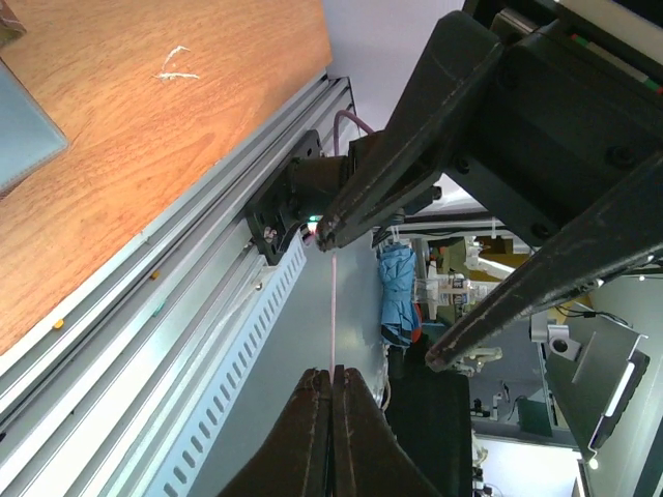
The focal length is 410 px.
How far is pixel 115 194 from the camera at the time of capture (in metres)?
0.234

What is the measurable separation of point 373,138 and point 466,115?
24.2 centimetres

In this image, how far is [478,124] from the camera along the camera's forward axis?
0.151 m

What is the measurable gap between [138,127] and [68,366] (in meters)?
0.143

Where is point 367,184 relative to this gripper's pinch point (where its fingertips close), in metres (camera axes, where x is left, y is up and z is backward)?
(-0.010, 0.051, -0.020)

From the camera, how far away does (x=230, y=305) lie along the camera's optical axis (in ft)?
1.091

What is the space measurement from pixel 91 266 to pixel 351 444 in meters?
0.206

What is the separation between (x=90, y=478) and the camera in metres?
0.213

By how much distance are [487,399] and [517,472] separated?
57.1cm

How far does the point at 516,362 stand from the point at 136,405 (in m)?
3.739

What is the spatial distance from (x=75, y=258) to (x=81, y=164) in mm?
50

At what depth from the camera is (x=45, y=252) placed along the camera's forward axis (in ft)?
0.637

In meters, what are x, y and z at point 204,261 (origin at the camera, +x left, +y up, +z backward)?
(0.095, -0.012, -0.312)

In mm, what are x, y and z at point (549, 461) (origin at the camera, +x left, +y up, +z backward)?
(-1728, -1686, -3135)

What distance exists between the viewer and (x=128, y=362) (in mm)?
239

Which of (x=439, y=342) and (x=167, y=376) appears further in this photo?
(x=167, y=376)

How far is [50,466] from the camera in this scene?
0.637 ft

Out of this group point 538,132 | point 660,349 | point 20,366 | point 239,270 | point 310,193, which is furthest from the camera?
point 660,349

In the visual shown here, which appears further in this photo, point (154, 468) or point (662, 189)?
point (154, 468)

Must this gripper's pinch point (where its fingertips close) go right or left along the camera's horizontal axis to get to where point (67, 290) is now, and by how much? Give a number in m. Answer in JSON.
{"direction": "left", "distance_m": 0.134}

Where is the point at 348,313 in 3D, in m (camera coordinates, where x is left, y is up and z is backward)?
(-0.032, -0.105, -0.632)

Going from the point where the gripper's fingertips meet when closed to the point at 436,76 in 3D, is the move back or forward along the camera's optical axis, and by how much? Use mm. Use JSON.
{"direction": "forward", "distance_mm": 20}

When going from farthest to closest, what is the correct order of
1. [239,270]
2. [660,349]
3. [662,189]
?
[660,349] > [239,270] > [662,189]

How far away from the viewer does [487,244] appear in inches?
50.78

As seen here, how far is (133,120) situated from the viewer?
9.74 inches

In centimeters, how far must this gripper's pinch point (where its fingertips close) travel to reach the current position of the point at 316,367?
42.3
